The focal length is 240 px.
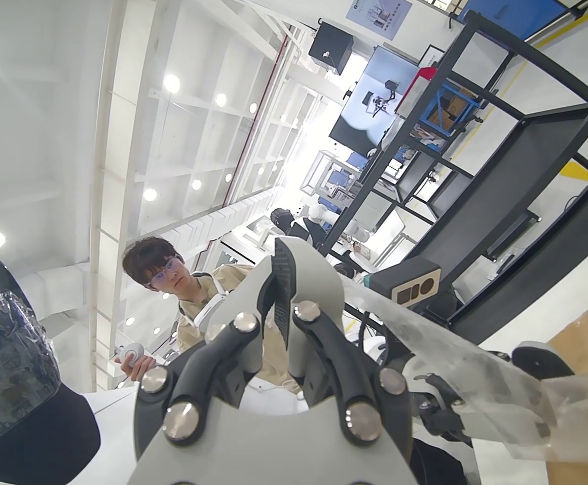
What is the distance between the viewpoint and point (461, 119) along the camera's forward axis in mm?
3276

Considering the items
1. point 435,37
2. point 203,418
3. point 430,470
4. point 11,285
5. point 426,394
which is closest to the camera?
point 203,418

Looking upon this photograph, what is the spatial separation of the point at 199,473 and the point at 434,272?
25.2 cm

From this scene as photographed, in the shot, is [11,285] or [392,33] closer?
[11,285]

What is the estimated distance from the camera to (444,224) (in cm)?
93.3

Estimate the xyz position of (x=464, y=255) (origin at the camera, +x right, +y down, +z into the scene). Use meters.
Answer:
(0.463, 0.044, 0.687)

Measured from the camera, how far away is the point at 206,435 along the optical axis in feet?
0.184

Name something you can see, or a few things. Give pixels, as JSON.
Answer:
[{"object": "box", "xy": [580, 331]}]

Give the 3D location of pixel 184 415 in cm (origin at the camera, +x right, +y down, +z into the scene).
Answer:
(-2.7, 4.3, 5.7)

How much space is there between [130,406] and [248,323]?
16.21 inches

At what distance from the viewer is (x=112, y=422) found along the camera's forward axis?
0.310 metres

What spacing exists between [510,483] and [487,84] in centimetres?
437.9

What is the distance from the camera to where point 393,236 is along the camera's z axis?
2048 mm

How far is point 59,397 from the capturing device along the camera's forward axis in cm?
29.2

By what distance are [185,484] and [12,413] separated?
374 millimetres

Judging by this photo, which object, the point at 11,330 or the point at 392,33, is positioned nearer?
the point at 11,330

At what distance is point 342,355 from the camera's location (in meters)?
0.077

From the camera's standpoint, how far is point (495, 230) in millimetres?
635
